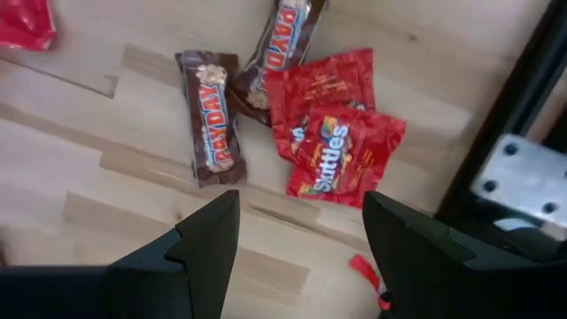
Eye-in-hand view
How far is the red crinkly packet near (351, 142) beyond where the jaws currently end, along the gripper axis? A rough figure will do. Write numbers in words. Four inches
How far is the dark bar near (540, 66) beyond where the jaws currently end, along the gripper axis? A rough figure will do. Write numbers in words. Five inches
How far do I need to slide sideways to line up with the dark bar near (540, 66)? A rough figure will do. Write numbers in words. Right: seven inches
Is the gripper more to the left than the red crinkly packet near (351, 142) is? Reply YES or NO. YES
